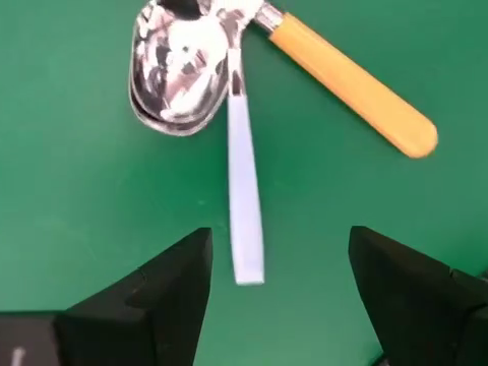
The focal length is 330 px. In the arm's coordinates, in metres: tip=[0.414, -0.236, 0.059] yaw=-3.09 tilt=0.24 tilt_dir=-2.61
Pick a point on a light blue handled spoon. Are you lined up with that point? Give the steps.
Light blue handled spoon: at (238, 193)
Where the gripper would land: (252, 206)
Gap right in the image ≈ -0.006 m
Gap up in the image ≈ 0.006 m
Image right, in the arm's axes = (cos(yaw), sin(yaw)) = (cos(-3.09), sin(-3.09)) = (-0.999, -0.052)
Image up, in the arm's axes = (-sin(yaw), cos(yaw)) = (0.052, -0.999)
Move = gap right · image right + gap up · image up = -0.006 · (-0.999, -0.052) + 0.006 · (0.052, -0.999) = (0.006, -0.006) m
New position = tip + move = (0.414, -0.236) + (0.006, -0.006) = (0.420, -0.242) m
Length of the move = √(0.006² + (-0.006)²) = 0.008 m
Lined up (within 0.02 m)? 0.008 < 0.02, so yes
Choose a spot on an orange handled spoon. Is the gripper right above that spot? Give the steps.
Orange handled spoon: at (348, 81)
Where the gripper would land: (252, 206)
Gap right in the image ≈ 0.044 m
Gap up in the image ≈ 0.054 m
Image right, in the arm's axes = (cos(yaw), sin(yaw)) = (cos(-3.09), sin(-3.09)) = (-0.999, -0.052)
Image up, in the arm's axes = (-sin(yaw), cos(yaw)) = (0.052, -0.999)
Move = gap right · image right + gap up · image up = 0.044 · (-0.999, -0.052) + 0.054 · (0.052, -0.999) = (-0.041, -0.056) m
New position = tip + move = (0.414, -0.236) + (-0.041, -0.056) = (0.373, -0.292) m
Length of the move = √((-0.041)² + (-0.056)²) = 0.069 m
Lined up (within 0.02 m)? 0.069 ≥ 0.02, so no
